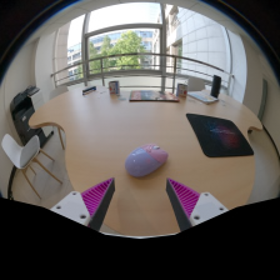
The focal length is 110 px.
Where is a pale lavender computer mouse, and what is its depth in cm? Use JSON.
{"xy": [146, 160], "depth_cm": 21.4}
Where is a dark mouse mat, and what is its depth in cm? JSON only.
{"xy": [220, 134], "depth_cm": 32.9}
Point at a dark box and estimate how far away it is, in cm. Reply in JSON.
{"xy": [114, 88], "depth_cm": 63.1}
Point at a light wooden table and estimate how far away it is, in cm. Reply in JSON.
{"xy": [113, 125], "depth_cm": 36.8}
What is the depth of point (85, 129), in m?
0.356
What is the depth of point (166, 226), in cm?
13.7
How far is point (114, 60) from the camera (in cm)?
153.9
